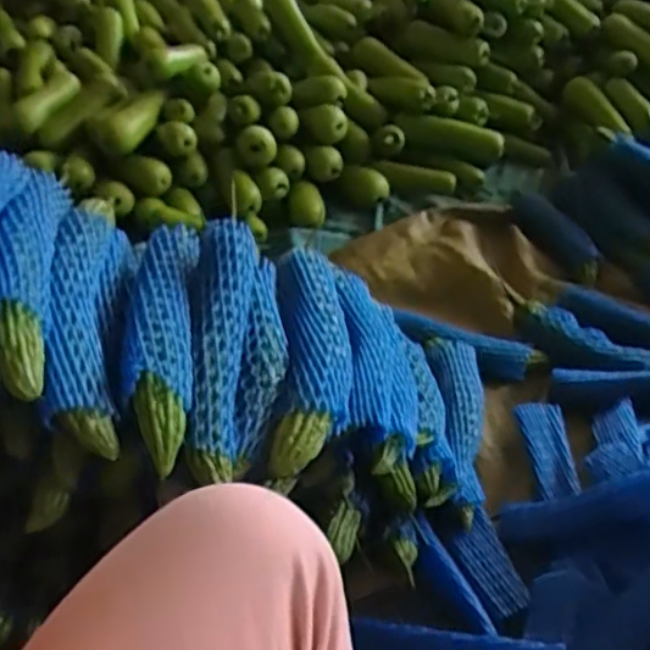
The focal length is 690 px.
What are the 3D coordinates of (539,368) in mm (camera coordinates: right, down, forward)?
(302, 62, 974)

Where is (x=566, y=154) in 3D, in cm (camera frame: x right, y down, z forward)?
(50.0, -35.4, 143.6)

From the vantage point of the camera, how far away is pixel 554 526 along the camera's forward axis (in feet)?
2.511

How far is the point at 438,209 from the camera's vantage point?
4.216 ft

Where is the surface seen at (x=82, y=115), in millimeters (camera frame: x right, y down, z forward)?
(-475, -411, 1356)

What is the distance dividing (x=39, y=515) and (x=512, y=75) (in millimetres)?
1340

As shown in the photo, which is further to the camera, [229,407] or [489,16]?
[489,16]

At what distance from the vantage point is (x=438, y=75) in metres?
1.505

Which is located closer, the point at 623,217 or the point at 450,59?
the point at 623,217

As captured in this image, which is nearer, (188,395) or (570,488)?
(188,395)

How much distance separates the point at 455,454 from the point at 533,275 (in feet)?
1.532

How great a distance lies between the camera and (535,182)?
4.691 feet

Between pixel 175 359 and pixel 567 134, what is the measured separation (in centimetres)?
114.5

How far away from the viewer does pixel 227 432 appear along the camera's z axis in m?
0.586

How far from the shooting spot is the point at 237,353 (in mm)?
626

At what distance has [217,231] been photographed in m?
0.672

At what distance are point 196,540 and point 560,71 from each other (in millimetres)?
1473

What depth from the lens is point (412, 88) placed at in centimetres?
142.4

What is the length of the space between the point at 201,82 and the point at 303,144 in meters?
0.226

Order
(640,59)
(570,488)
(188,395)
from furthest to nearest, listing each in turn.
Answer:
(640,59) > (570,488) > (188,395)

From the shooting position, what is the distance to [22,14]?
1.708 m

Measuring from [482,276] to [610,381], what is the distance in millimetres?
286

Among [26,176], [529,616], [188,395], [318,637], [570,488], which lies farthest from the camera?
[570,488]
